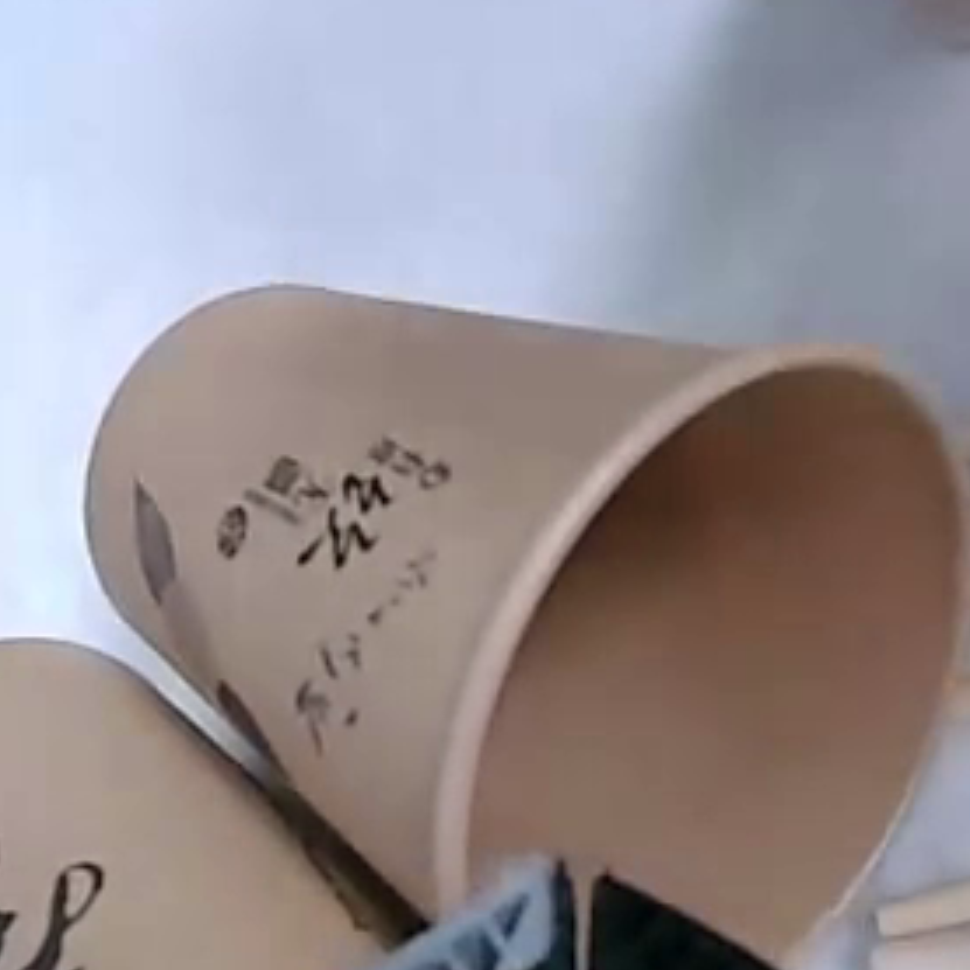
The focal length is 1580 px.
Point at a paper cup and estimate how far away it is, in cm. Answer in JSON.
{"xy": [597, 597], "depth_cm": 20.5}
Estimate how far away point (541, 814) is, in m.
0.195
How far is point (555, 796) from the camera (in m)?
0.196
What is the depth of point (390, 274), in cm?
25.8
